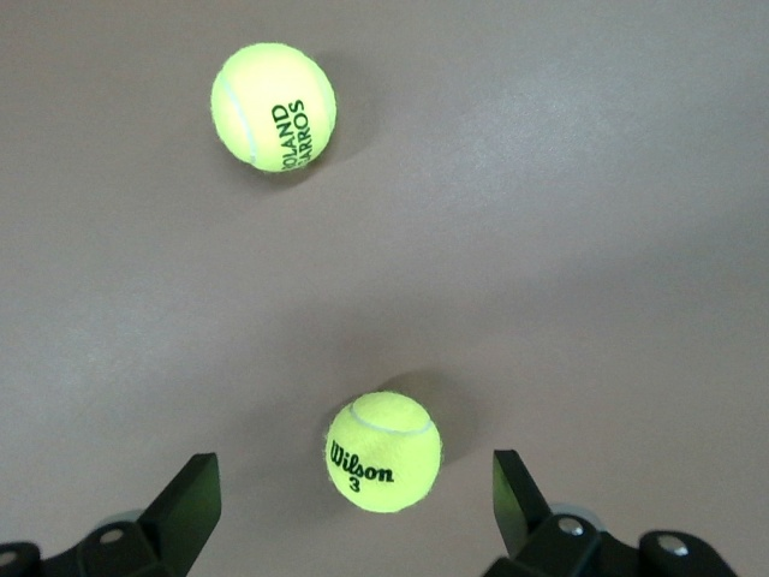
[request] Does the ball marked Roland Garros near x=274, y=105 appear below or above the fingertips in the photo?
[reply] Above
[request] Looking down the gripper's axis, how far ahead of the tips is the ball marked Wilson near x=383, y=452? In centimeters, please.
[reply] 7.9
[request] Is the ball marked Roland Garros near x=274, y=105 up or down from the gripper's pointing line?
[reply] up
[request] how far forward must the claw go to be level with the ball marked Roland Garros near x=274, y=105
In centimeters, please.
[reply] 8.5
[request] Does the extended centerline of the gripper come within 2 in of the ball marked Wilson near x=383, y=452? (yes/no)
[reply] Yes
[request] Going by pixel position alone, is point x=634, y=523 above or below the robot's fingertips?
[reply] Below
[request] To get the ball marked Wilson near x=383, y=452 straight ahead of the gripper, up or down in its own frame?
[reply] down
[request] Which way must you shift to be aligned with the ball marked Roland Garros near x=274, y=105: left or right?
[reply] left
